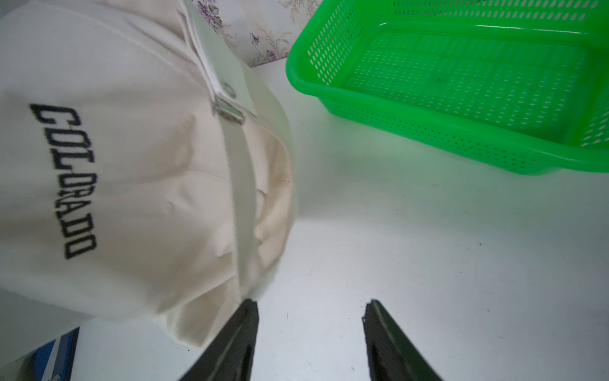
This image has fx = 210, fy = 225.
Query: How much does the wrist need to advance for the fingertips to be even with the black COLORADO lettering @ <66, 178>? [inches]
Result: 2.0
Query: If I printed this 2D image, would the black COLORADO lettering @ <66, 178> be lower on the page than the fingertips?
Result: no
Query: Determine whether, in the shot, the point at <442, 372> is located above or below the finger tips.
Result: below
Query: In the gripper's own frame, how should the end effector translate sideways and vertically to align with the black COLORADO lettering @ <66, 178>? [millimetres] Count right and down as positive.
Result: (-143, -37)
